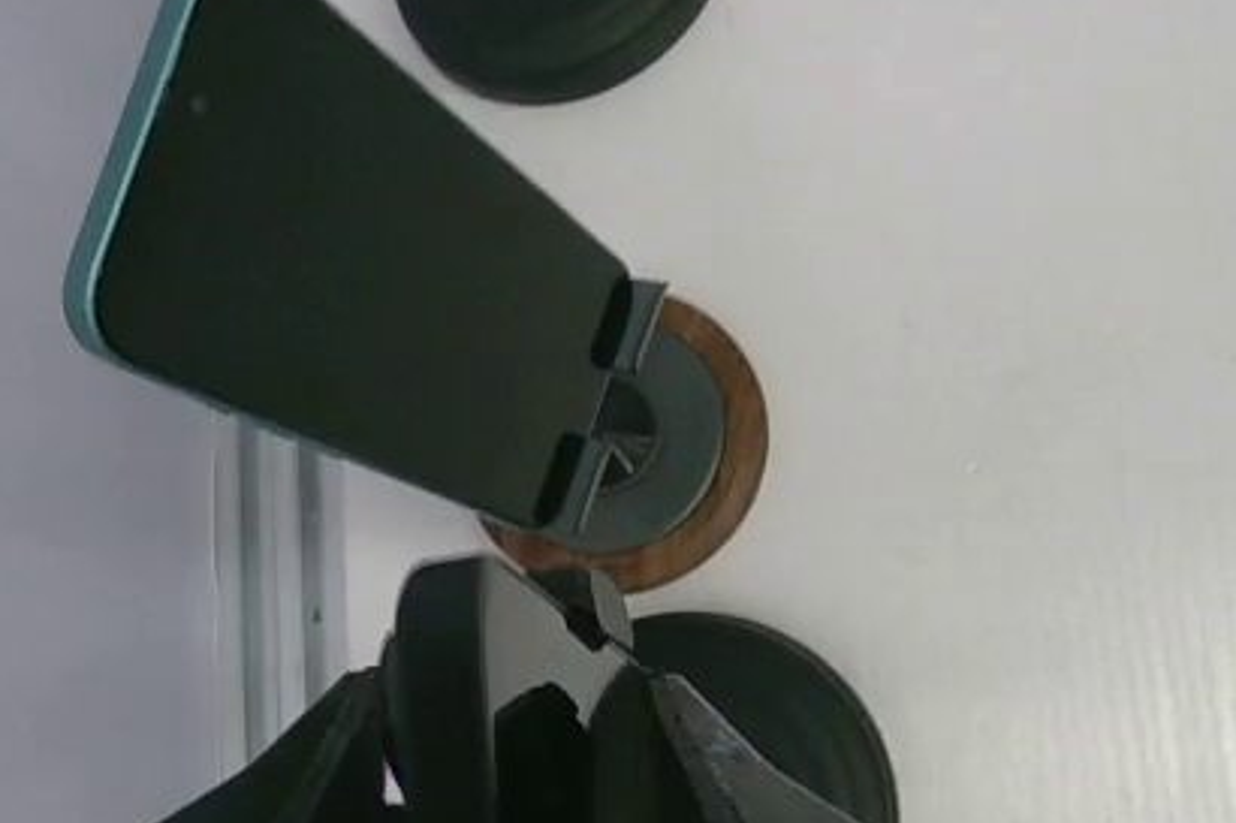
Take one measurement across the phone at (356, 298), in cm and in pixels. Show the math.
Actual span ≈ 6.7 cm
Edges: (301, 435), (436, 103)
Span in pixels = √((436 - 301)² + (435 - 103)²) = 358 px
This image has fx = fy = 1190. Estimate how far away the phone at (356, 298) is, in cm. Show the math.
Depth = focal length · actual span / span in pixels = 1190 · 6.7 / 358 = 22.3 cm
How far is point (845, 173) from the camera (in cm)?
35.1
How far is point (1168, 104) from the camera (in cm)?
32.5
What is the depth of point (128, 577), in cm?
39.7
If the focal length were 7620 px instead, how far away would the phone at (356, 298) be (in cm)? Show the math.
Depth = focal length · actual span / span in pixels = 7620 · 6.7 / 358 = 142.6 cm
